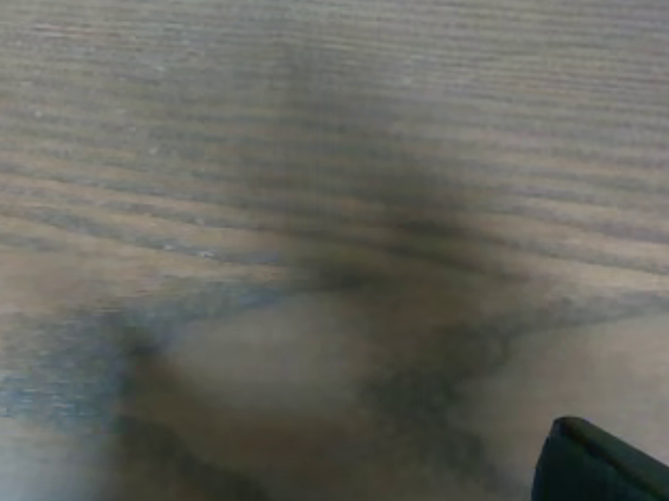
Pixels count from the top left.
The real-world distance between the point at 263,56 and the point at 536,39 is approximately 91 mm.
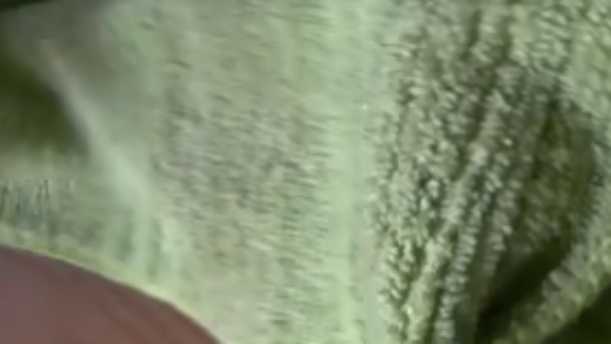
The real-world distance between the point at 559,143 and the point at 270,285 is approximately 88 mm.
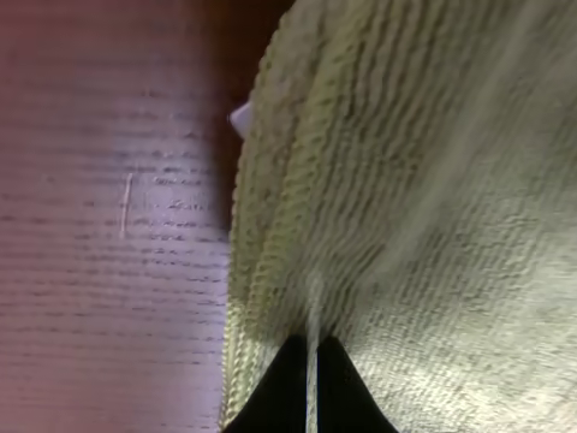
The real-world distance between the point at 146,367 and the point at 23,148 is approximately 63 mm.
